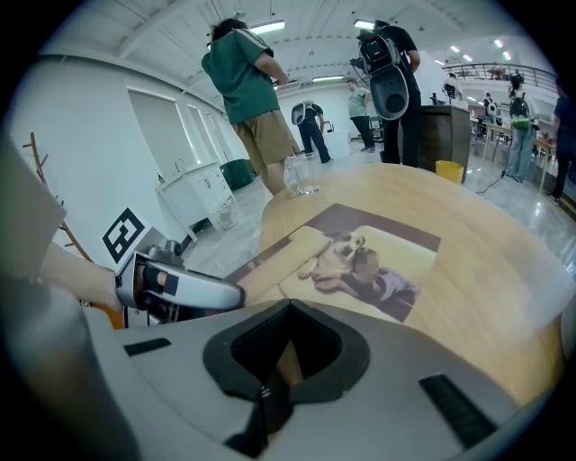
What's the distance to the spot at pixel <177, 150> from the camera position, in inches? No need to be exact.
It's about 74 in away.
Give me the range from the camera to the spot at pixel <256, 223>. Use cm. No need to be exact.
140 cm.
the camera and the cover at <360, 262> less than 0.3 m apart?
Yes
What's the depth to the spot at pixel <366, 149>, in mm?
That's 2580 mm.
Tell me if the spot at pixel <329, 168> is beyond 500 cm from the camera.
No
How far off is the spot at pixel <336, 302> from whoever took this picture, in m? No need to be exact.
About 0.13 m from the camera.
